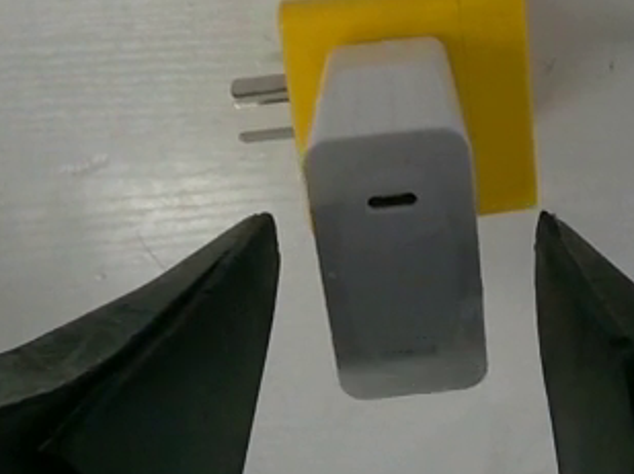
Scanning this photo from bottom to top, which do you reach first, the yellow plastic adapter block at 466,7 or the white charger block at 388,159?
the white charger block
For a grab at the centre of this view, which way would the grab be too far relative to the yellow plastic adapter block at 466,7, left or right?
left
